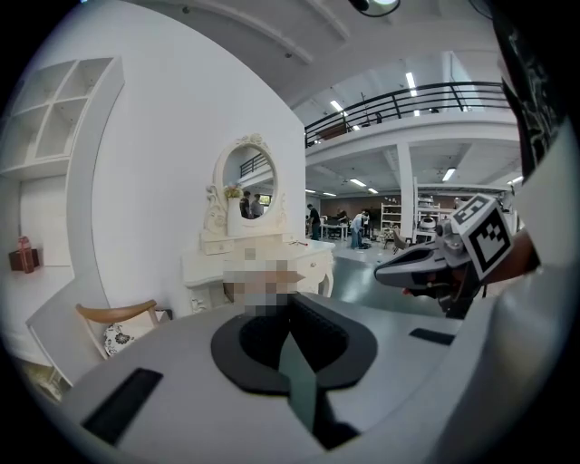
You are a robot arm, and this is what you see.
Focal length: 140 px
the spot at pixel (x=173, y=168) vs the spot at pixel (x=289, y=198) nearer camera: The spot at pixel (x=173, y=168).
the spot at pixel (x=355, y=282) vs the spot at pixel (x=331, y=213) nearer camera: The spot at pixel (x=355, y=282).
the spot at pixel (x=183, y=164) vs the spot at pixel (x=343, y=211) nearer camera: The spot at pixel (x=183, y=164).
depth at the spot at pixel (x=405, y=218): 2.03 m.
